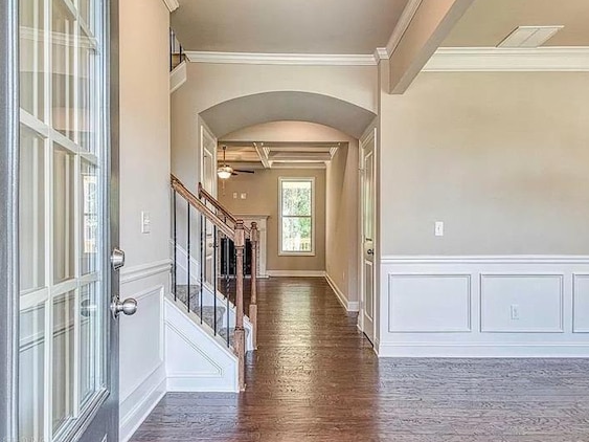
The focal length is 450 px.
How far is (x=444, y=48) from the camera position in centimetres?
399

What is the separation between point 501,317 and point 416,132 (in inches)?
73.0

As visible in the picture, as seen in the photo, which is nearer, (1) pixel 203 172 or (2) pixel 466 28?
(2) pixel 466 28

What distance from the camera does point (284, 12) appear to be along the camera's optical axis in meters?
3.34

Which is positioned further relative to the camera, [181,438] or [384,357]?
[384,357]

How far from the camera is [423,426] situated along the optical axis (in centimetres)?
257

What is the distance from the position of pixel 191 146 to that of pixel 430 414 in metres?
3.00

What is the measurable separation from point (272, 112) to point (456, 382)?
312 centimetres

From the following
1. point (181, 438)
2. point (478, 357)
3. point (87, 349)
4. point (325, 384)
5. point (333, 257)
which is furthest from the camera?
point (333, 257)

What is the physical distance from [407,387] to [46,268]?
2.89 metres

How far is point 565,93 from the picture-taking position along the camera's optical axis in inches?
160

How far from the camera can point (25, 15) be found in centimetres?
80

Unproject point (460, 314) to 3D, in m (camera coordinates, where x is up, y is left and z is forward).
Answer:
(-0.85, -1.52, 4.04)

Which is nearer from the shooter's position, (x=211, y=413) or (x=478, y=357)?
(x=211, y=413)

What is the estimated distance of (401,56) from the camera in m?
3.62

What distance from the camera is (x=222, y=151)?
860 cm

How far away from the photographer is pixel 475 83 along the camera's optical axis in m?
4.07

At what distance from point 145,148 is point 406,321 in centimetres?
271

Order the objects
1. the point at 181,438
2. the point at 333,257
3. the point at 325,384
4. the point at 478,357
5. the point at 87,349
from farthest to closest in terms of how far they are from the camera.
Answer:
1. the point at 333,257
2. the point at 478,357
3. the point at 325,384
4. the point at 181,438
5. the point at 87,349

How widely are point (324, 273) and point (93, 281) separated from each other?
31.1 ft

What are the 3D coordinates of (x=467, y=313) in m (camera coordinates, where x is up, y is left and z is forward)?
(-0.84, -1.57, 4.04)

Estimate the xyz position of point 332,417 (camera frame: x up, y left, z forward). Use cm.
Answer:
(-120, -23, 269)

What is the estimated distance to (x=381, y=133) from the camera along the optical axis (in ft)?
13.4
